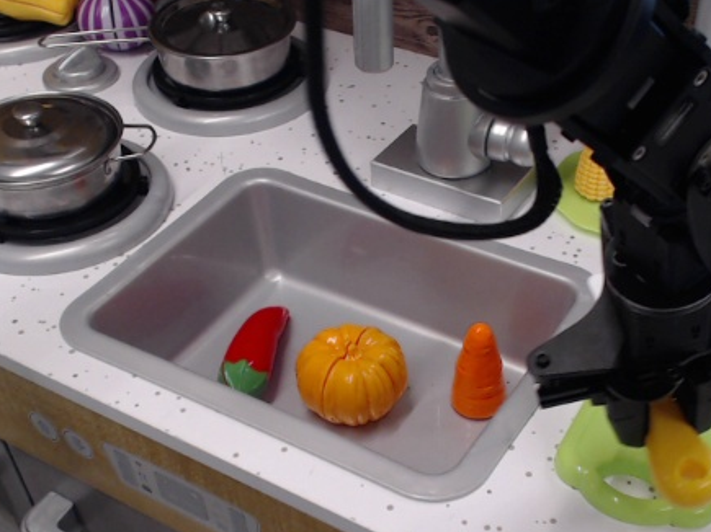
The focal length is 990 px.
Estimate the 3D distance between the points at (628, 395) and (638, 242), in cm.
8.0
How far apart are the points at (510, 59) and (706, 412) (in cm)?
22.9
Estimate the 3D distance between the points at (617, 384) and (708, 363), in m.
0.036
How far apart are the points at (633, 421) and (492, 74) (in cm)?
21.4
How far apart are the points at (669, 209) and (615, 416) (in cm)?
11.2
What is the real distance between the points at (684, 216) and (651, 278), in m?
0.032
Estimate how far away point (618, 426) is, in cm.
40.2
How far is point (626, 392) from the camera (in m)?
0.381
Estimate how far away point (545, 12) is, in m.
0.199
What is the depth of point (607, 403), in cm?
38.9
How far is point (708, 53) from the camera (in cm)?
24.0
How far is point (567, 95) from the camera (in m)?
0.211
